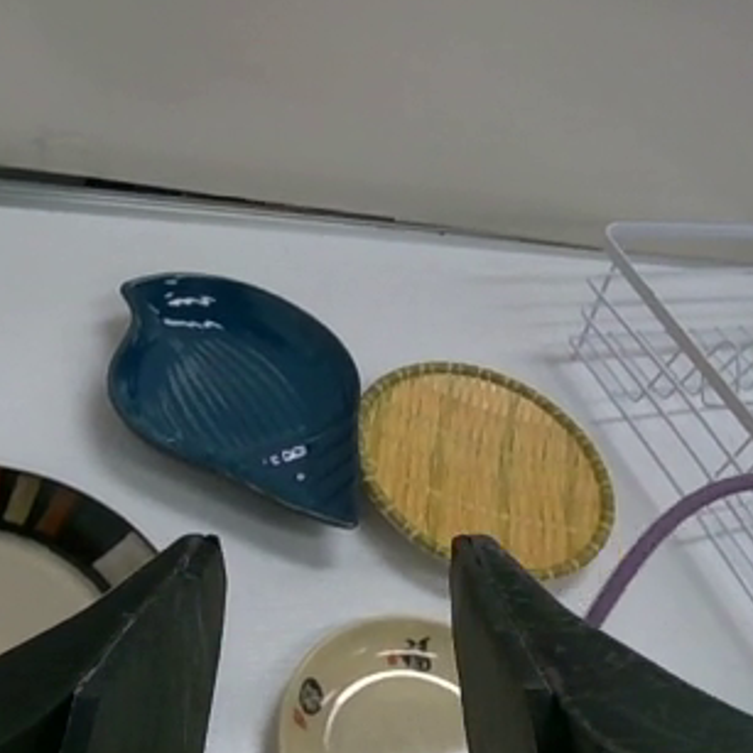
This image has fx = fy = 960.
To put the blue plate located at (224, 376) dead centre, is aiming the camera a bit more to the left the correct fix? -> Yes
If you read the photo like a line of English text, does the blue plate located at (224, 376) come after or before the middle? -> Before
